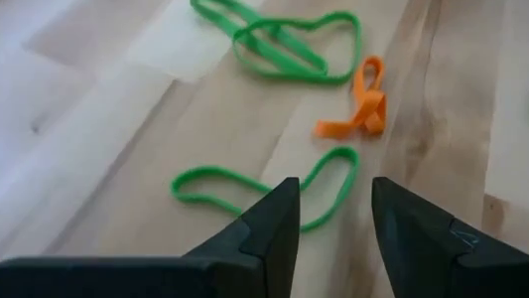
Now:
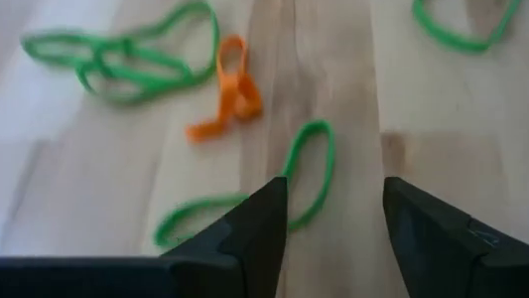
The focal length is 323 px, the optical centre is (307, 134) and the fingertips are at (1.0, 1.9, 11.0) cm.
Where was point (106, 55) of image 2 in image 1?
[257, 29]
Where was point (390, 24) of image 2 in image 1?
[512, 101]
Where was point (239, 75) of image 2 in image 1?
[382, 95]
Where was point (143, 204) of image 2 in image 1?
[259, 168]
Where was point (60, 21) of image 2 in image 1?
out of view
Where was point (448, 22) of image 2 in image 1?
out of view
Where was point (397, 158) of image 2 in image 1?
[495, 221]
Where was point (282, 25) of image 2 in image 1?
[414, 65]
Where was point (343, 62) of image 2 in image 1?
[463, 118]
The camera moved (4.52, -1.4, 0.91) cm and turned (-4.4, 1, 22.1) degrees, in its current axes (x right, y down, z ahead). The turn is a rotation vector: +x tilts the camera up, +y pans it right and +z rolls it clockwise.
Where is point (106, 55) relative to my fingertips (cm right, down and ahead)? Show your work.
In image 1: (257, 29)
Lens distortion: small
Without the rotation = (257, 29) rotated by (4.4, -1, -22.1) degrees = (208, 30)
Shift in x = 208 − 106 = 102 px
Pixels from centre = 208 − 307 = -99 px
Depth = (focal length × move right − pixels from centre × move ahead) ÷ shift = (323 × 4.52 − (-99) × 0.91) ÷ 102 = (1459.96 − (-90.09)) ÷ 102 = 1550.05 ÷ 102 = 15.2 cm
Right of the camera ≈ -9.6 cm
Down from the camera ≈ -3.8 cm
Offset = (right, down, depth) − fingertips = (-9.6, -3.8, 15.2) − (1.0, 1.9, 11.0) = (-10.6, -5.7, 4.2) cm
Between the fingers? no
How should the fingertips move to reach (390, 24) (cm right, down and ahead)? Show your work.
In image 1: (512, 101)
Lens distortion: small
Without the rotation = (512, 101) rotated by (4.4, -1, -22.1) degrees = (476, 2)
Shift in x = 476 − 390 = 86 px
Pixels from centre = 476 − 307 = 169 px
Depth = (focal length × move right − pixels from centre × move ahead) ÷ shift = (323 × 4.52 − 169 × 0.91) ÷ 86 = (1459.96 − 153.79) ÷ 86 = 1306.17 ÷ 86 = 15.2 cm
Right of the camera = (x − centre x) × depth ÷ focal length = (390 − 307) × 15.2 ÷ 323 = 3.9 cm
Down from the camera = (y − centre y) × depth ÷ focal length = (24 − 134) × 15.2 ÷ 323 = -5.2 cm
Offset = (right, down, depth) − fingertips = (3.9, -5.2, 15.2) − (1.0, 1.9, 11.0) = (2.9, -7.1, 4.2) cm
Between the fingers? no
